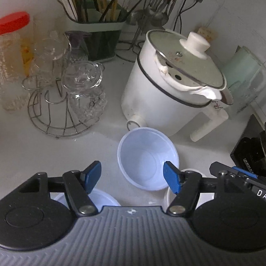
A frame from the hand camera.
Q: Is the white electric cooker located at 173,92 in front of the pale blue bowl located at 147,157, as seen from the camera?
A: yes
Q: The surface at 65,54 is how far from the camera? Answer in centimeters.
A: 22.6 cm
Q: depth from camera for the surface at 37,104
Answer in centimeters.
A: 28.5 cm
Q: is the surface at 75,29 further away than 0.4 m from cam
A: no
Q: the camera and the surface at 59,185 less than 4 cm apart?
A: no
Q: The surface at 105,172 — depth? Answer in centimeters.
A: 27.5 cm
